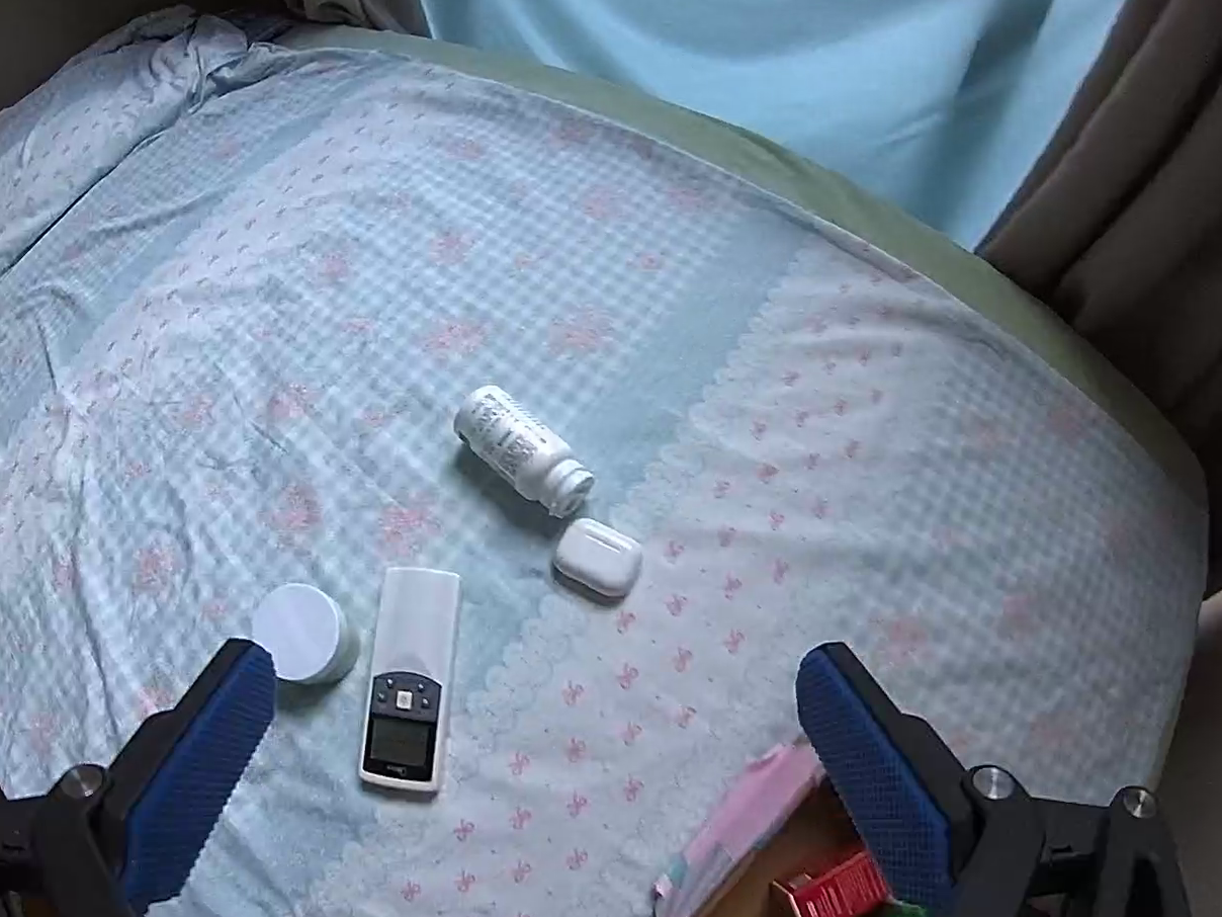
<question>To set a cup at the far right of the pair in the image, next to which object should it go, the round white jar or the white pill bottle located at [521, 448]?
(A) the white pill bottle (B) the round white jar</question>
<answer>(A)</answer>
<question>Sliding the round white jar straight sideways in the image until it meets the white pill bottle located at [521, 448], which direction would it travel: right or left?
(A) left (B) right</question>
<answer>(B)</answer>
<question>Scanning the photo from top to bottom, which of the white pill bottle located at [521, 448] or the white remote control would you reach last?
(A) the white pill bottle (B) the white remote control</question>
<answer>(B)</answer>
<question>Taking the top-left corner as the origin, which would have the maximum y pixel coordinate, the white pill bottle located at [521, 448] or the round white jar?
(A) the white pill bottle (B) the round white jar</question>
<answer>(B)</answer>
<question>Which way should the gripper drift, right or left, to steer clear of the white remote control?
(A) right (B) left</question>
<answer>(A)</answer>
